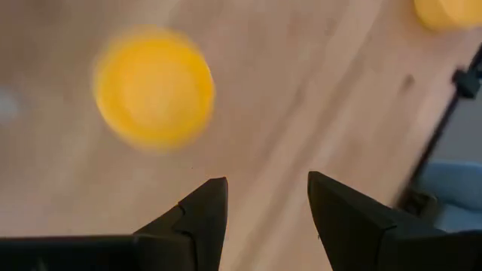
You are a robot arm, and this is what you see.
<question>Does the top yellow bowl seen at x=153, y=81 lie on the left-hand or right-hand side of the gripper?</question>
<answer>Left</answer>
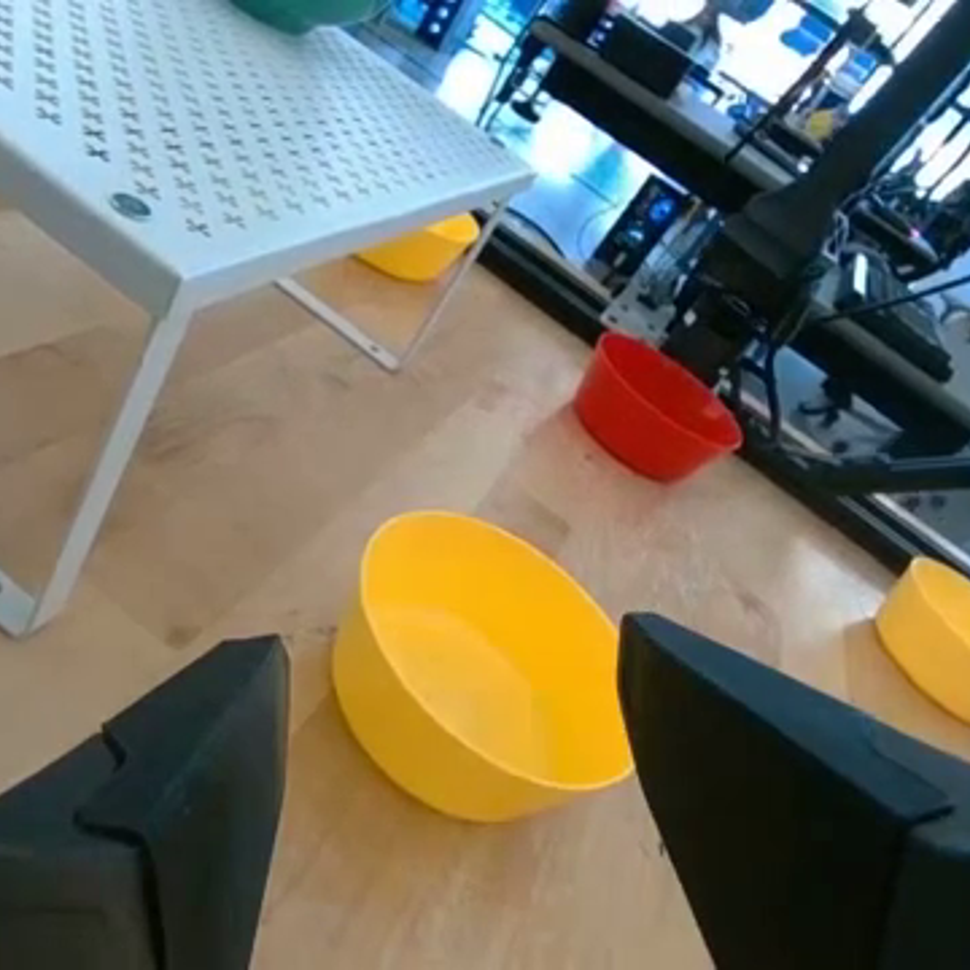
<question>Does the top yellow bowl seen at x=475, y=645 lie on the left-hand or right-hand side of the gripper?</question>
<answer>Right</answer>
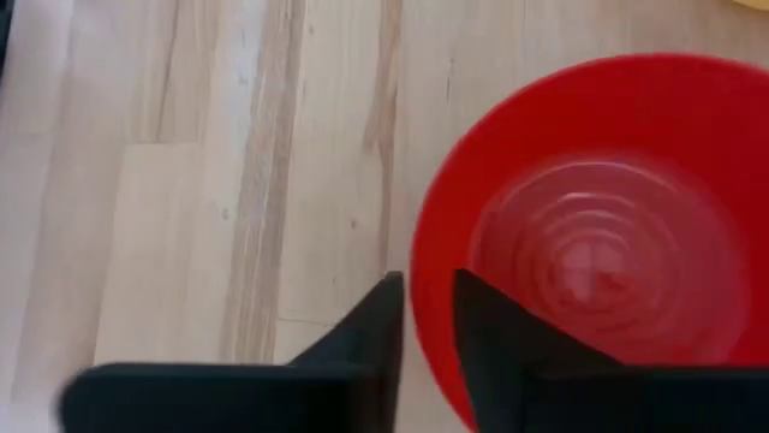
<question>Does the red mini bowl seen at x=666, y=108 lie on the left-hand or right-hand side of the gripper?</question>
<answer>Right</answer>
